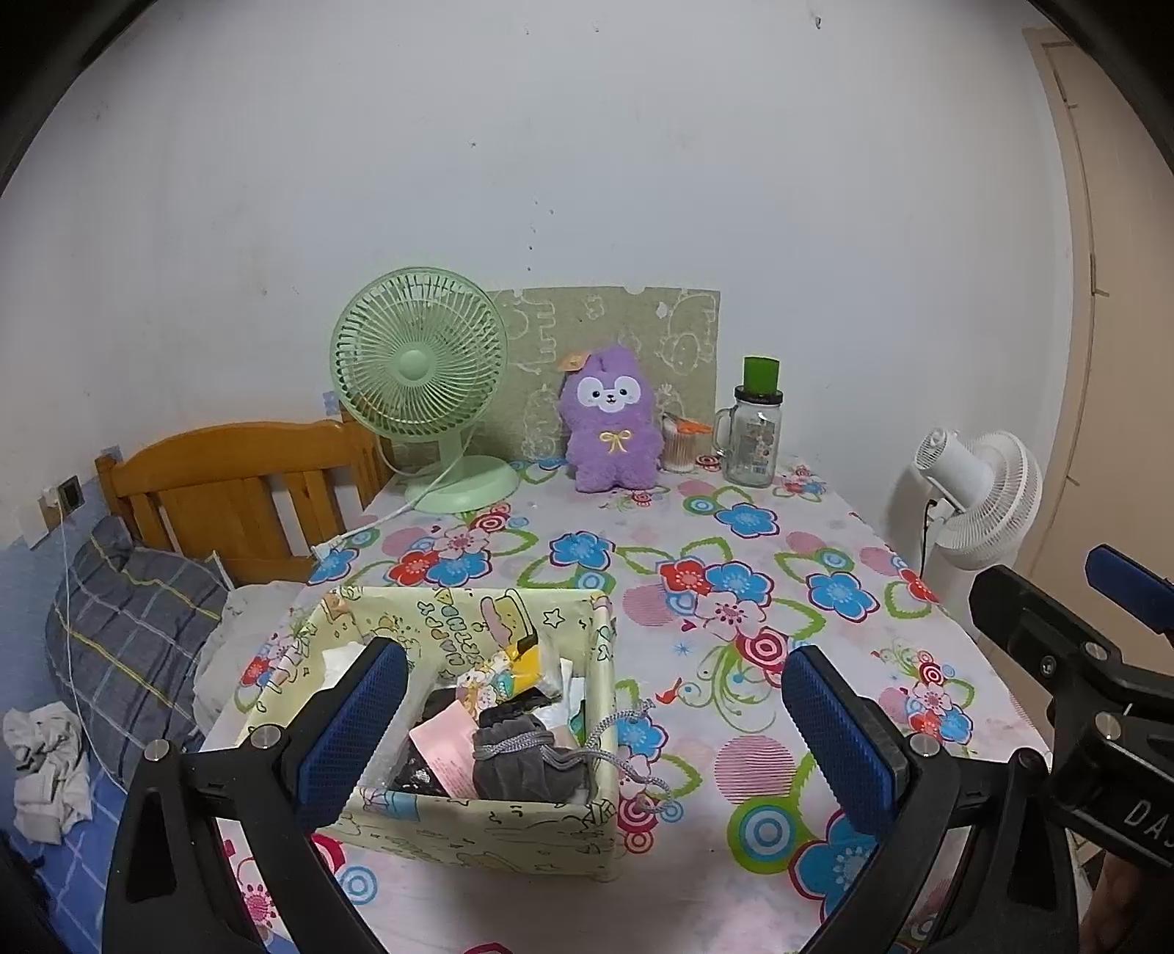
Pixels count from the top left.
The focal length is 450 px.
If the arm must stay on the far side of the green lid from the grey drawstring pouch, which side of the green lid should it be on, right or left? right
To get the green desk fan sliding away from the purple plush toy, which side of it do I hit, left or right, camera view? right
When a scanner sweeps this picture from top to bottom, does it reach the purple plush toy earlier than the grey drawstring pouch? yes
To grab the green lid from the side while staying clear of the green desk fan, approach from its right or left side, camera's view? right
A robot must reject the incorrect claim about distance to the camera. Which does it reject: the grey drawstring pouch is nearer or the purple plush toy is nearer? the purple plush toy is nearer
